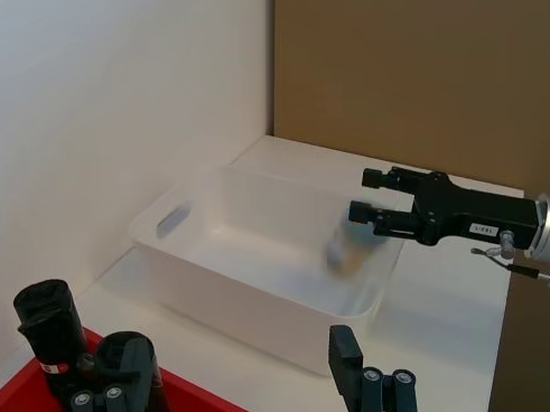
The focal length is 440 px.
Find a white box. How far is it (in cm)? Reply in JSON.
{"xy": [233, 242], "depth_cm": 67.1}
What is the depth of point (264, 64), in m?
0.907
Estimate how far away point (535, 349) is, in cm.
91.3
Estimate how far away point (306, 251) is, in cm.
63.8
